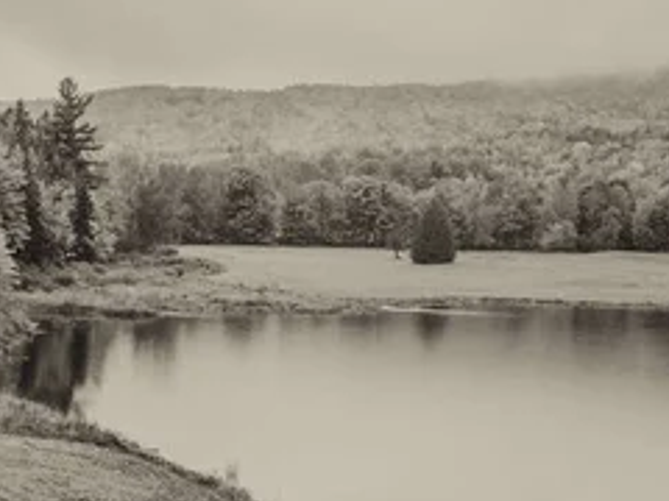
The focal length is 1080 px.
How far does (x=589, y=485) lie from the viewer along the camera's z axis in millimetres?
34805

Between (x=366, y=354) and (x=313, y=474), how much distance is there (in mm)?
30161

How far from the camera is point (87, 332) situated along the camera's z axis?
67437 millimetres

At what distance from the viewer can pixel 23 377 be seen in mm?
49157

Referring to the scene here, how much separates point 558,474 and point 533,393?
16.2 meters

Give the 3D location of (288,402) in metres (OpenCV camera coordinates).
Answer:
(-2.09, 6.89, 48.39)

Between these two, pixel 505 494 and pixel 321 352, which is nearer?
pixel 505 494

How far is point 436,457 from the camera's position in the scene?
38.2 meters

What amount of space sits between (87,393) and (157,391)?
3.33m

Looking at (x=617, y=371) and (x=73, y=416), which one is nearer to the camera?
(x=73, y=416)

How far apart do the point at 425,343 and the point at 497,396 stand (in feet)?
64.7

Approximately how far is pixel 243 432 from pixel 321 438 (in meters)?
3.00

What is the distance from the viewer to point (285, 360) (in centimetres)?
6140

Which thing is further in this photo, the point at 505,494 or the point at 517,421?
the point at 517,421

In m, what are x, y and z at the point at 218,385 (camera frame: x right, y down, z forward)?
(-5.56, 6.51, 51.30)

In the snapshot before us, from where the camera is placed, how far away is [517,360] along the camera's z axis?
63.5 metres

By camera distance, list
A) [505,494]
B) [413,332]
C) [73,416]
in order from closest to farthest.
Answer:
[505,494], [73,416], [413,332]

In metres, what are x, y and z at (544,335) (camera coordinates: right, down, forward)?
(14.71, 6.03, 76.13)

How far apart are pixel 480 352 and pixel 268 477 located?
114ft

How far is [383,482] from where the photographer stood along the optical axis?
113 feet

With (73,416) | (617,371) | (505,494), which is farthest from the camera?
(617,371)

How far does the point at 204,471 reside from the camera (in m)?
33.1

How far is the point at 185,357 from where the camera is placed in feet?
195
